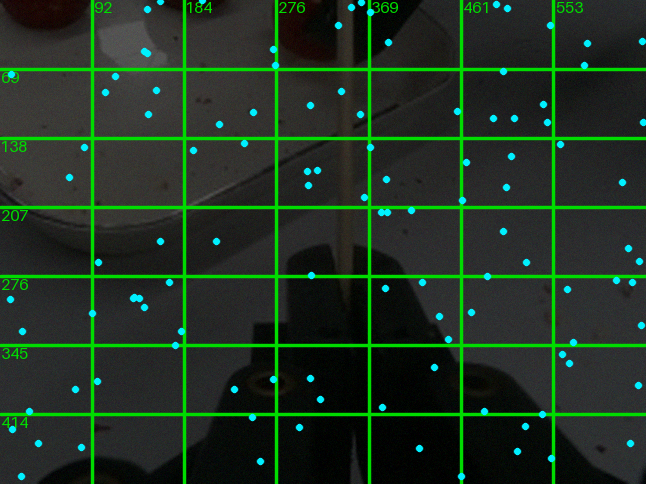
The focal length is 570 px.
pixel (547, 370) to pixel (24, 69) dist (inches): 6.5
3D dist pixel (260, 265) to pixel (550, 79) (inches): 6.0
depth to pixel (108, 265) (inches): 5.2
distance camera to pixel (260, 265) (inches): 5.6
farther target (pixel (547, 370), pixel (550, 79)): pixel (550, 79)
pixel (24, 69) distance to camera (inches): 6.4
